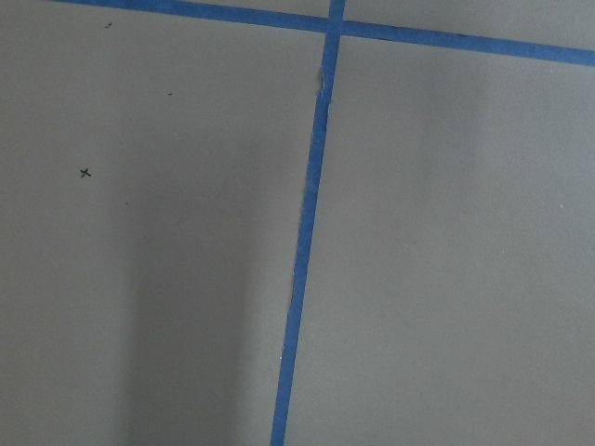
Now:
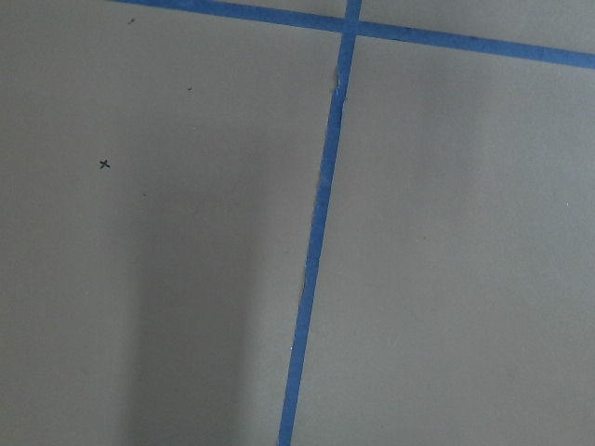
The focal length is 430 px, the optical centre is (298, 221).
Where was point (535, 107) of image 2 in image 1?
[527, 106]
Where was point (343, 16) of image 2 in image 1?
[327, 15]
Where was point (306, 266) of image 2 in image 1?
[294, 273]
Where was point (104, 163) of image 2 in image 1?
[85, 171]
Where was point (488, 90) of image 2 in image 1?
[478, 89]
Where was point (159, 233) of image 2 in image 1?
[143, 243]
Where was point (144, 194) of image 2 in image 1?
[126, 203]
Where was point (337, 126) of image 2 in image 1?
[323, 130]
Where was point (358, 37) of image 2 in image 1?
[343, 37]
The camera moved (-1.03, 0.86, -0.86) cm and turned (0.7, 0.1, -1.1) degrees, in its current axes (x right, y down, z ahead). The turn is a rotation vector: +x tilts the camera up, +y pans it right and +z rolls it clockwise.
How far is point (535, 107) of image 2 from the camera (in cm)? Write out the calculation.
Same point in image 1: (527, 106)
Lens distortion: small
With the camera's turn undone = (527, 106) rotated by (-0.7, -0.1, 1.1) degrees = (527, 116)
Disparity in y = 116 − 107 = 9 px, too small to triangulate
Depth ≈ 31.6 cm
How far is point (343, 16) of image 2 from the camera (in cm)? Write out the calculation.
Same point in image 1: (327, 15)
Lens distortion: small
With the camera's turn undone = (327, 15) rotated by (-0.7, -0.1, 1.1) degrees = (330, 22)
Disparity in x = 330 − 343 = -13 px
Pixels from centre = 330 − 298 = 32 px
Depth = (focal length × move right − pixels from centre × move ahead) / disparity = (430 × (-1.03) − 32 × (-0.86)) / (-13) = (-442.9 − (-27.52)) / (-13) = -415.38 / (-13) = 32.0 cm
